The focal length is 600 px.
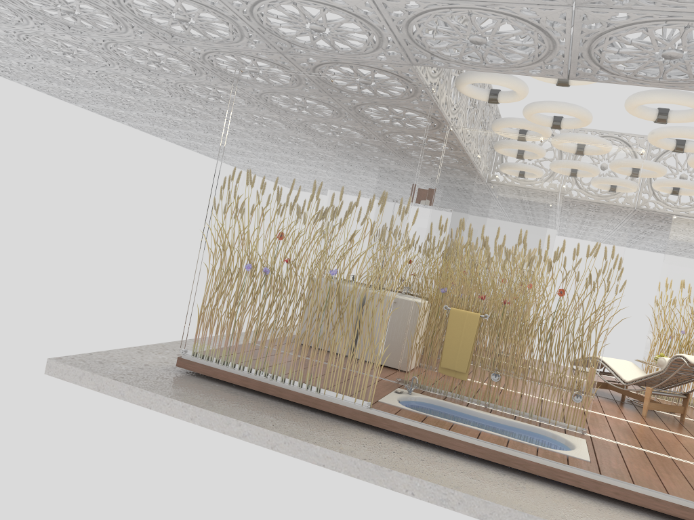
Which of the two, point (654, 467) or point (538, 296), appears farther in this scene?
point (538, 296)

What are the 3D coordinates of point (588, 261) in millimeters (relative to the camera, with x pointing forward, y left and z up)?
(5451, -2191, -15)

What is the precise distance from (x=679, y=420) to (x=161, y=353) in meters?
5.95

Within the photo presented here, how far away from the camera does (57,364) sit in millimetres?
4931

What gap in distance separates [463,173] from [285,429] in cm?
300

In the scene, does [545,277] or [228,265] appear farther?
[545,277]

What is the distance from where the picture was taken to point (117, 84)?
8.23 m

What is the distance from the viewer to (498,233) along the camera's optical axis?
5722 millimetres

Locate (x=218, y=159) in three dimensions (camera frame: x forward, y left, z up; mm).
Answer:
(5312, 1135, 889)

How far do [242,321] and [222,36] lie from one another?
8.08ft

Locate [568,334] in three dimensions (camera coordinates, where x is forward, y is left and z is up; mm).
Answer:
(5477, -2016, -676)

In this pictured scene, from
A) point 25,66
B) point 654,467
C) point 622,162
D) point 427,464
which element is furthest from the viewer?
point 25,66

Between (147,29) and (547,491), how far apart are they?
16.5 feet

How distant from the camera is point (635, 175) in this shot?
5359mm

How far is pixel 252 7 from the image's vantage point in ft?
14.2

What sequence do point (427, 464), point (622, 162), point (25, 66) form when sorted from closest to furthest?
point (427, 464)
point (622, 162)
point (25, 66)

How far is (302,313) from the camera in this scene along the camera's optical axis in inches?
196

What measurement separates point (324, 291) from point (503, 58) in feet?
7.34

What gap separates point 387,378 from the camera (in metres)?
6.11

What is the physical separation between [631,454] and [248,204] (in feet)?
12.7

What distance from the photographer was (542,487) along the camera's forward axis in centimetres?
425

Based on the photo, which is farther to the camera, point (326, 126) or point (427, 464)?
point (326, 126)

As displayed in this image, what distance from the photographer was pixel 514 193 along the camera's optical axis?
569 cm
